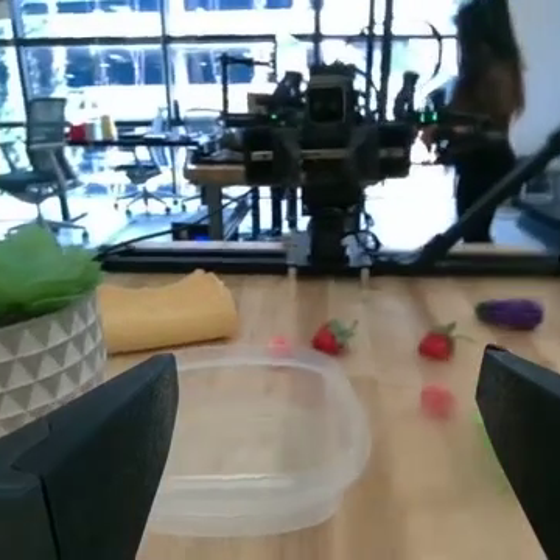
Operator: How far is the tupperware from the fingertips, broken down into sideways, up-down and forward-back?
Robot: 1.6 cm left, 18.9 cm down, 22.6 cm forward
